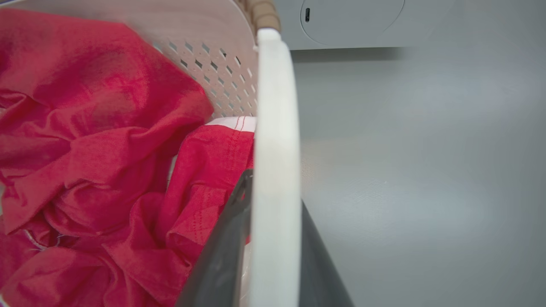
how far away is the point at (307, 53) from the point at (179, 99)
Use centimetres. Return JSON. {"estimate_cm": 14.7}
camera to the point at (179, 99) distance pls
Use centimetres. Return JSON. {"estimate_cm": 17.7}
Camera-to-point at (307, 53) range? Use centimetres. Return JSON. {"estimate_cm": 23.2}
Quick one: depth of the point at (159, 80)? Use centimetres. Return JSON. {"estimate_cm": 16.8}
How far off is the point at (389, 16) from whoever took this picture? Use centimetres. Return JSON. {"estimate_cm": 18.2}
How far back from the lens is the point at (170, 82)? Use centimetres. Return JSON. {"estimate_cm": 17.3}
